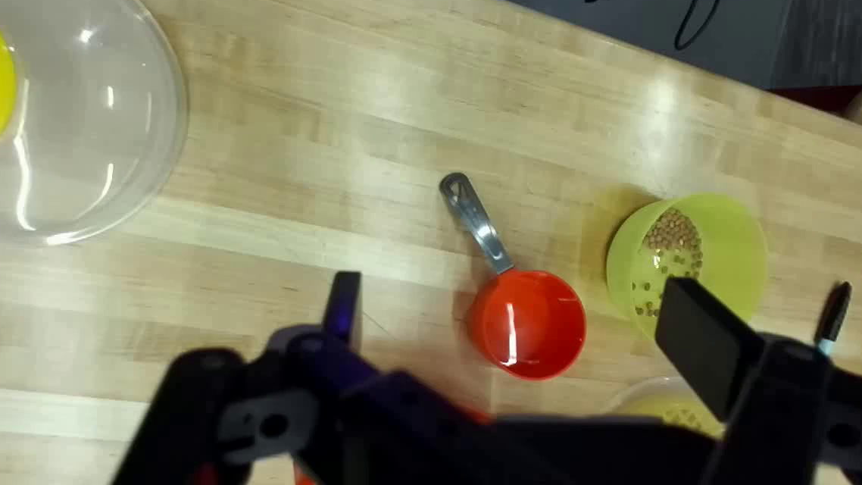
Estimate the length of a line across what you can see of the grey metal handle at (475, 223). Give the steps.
Physical size ~ 7.7 cm
Opposite edges: (448, 174), (502, 272)
Size in pixels = sqrt((502 - 448)**2 + (272 - 174)**2) = 112 px
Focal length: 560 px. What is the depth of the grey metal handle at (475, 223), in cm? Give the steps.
Depth = focal length * physical size / size in pixels = 560 * 7.7 / 112 = 38.5 cm
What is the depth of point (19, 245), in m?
0.319
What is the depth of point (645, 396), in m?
0.448
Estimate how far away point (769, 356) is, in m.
0.114
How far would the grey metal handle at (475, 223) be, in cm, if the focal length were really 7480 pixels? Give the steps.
Depth = focal length * physical size / size in pixels = 7480 * 7.7 / 112 = 514.2 cm
